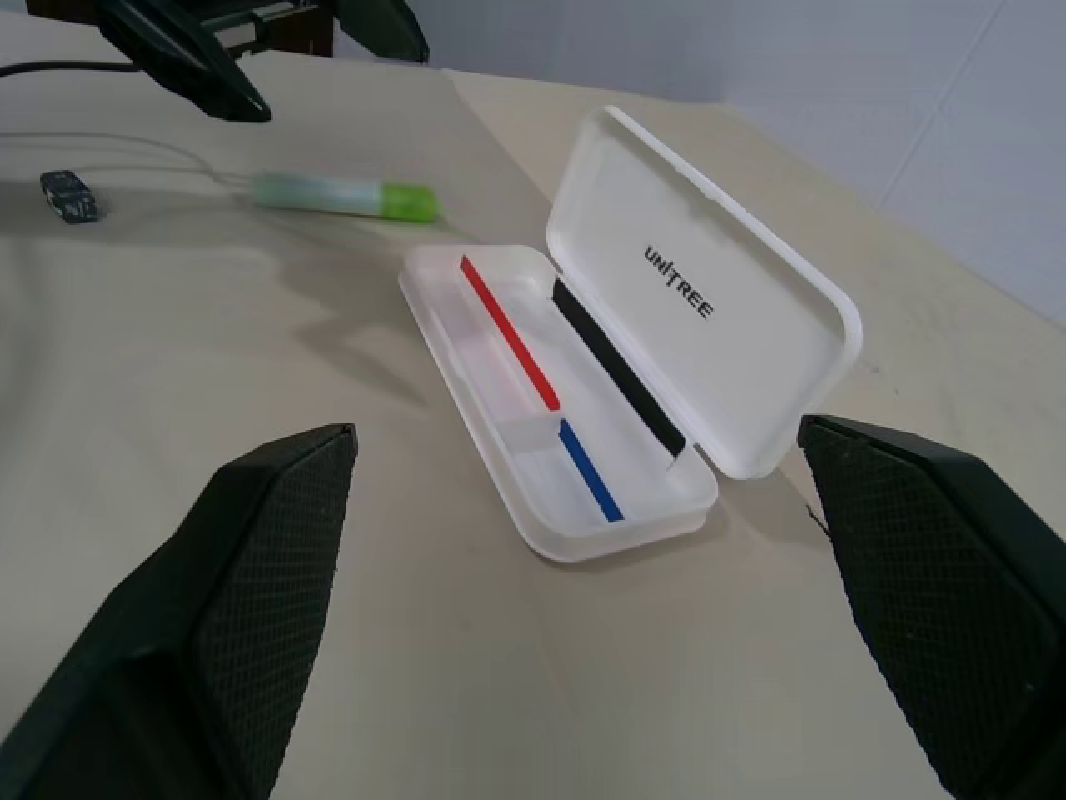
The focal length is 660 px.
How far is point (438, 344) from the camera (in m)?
0.31
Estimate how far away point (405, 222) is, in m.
0.42
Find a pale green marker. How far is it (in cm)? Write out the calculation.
Pixel: (342, 194)
Opposite edges: (248, 185), (439, 205)
Apparent size = sqrt((439 - 248)^2 + (205 - 185)^2) = 192 px
Real size ≈ 11.6 cm
Depth = focal length * real size / apparent size = 660 * 11.6 / 192 = 39.9 cm
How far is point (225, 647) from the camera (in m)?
0.06
